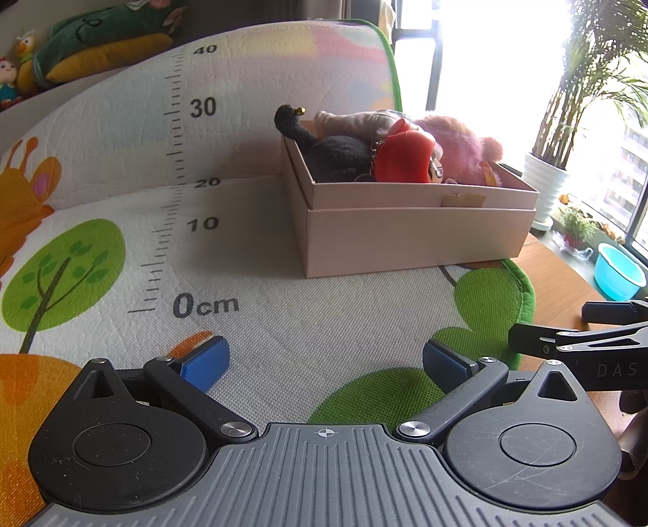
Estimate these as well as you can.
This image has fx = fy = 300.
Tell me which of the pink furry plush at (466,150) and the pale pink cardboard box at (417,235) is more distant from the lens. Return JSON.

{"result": "pink furry plush"}

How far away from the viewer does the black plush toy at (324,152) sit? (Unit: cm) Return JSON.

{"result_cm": 23.0}

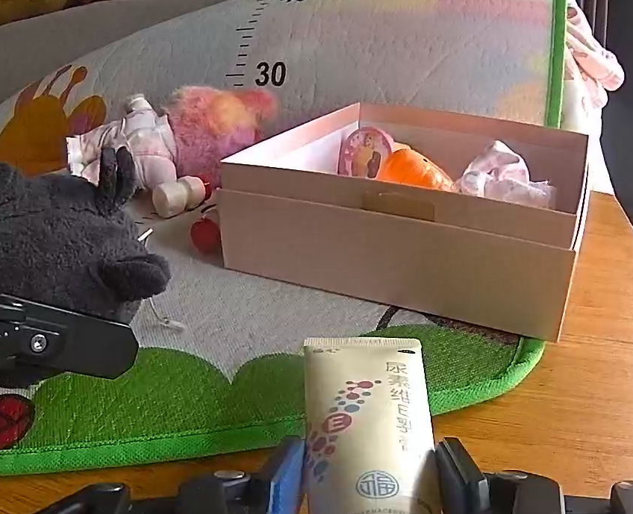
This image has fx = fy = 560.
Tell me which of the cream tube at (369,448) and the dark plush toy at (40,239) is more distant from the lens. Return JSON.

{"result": "dark plush toy"}

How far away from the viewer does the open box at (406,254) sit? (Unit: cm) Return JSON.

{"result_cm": 27.9}

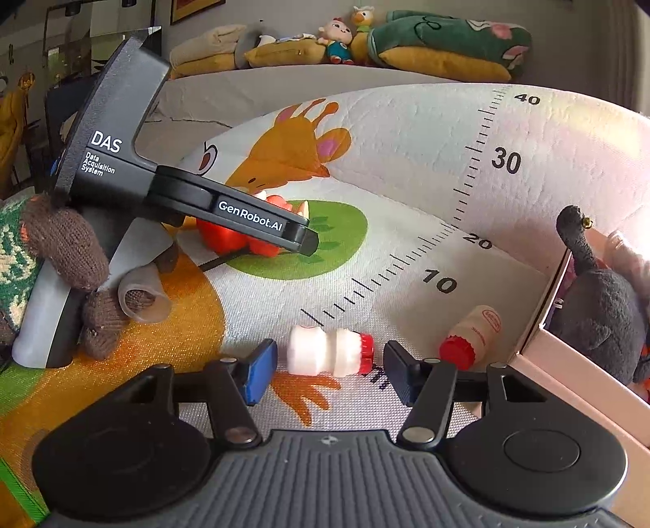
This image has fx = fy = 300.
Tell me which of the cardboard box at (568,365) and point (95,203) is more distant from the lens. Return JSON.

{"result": "point (95,203)"}

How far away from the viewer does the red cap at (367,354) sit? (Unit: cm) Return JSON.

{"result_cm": 14.6}

